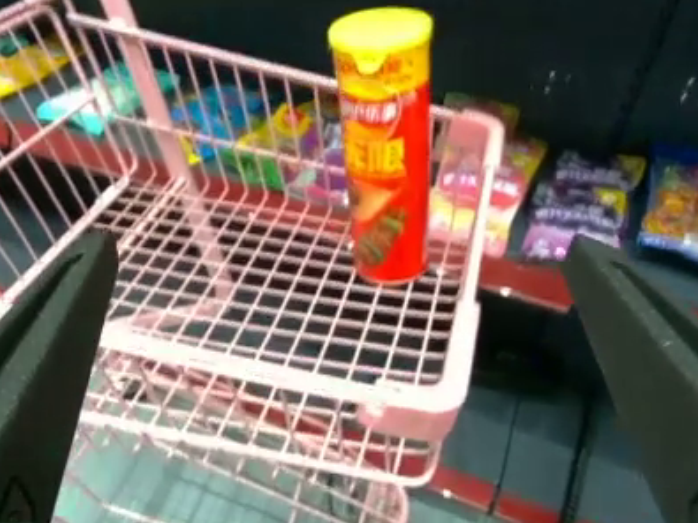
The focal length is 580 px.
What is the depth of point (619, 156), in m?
0.800
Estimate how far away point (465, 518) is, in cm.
94.8
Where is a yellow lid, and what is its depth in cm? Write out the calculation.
Position in the image: (375, 32)
Endpoints: (331, 43), (432, 24)
Apparent span = √((432 − 331)² + (43 − 24)²) = 103 px
Real span ≈ 6.9 cm
Distance from the camera = focal length × real span / apparent span = 580 × 6.9 / 103 = 38.9 cm
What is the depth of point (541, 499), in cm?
88.1
